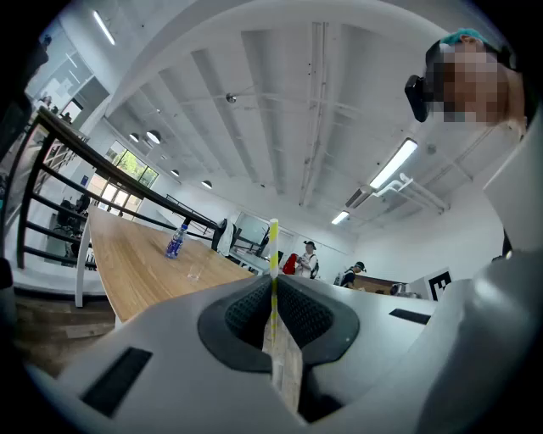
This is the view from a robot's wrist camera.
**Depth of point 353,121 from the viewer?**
183.7 centimeters

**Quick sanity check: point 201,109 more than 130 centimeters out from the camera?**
yes

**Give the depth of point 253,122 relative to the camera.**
316.8 centimeters

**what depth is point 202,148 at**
508.6 centimeters

